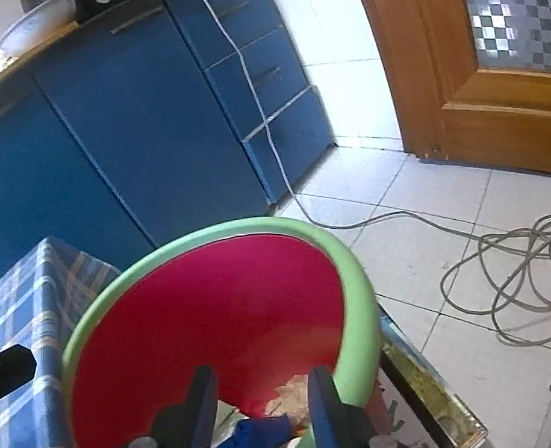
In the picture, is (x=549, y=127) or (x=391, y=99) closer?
(x=549, y=127)

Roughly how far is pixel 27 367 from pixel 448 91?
1067 millimetres

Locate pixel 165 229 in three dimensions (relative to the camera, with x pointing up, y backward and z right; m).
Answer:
(-0.010, -0.904, -0.276)

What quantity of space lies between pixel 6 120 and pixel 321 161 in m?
1.041

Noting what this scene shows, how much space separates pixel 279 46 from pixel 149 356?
1052 millimetres

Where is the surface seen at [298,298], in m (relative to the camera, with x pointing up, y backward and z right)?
(-0.065, -0.321, 0.020)

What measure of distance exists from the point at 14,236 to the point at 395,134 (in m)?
1.151

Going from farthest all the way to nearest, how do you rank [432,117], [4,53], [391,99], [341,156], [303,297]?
[341,156] > [391,99] > [432,117] > [4,53] > [303,297]

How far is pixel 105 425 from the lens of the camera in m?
0.241

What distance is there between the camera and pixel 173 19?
31.85 inches

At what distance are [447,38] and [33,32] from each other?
0.957m

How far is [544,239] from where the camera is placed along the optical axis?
0.744 m

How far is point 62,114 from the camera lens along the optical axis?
2.162 ft

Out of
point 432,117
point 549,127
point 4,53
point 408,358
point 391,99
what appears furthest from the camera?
point 391,99

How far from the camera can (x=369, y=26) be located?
3.166ft

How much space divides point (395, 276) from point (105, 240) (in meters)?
0.683

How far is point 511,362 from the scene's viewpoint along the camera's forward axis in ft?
1.890

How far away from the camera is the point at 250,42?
1.004 meters

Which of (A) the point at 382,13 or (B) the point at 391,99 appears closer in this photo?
(A) the point at 382,13

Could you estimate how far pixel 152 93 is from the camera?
32.00 inches

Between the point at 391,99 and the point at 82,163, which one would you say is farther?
the point at 391,99

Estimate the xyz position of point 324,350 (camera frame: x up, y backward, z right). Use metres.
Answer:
(-0.129, -0.363, 0.052)

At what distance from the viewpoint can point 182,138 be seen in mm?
899
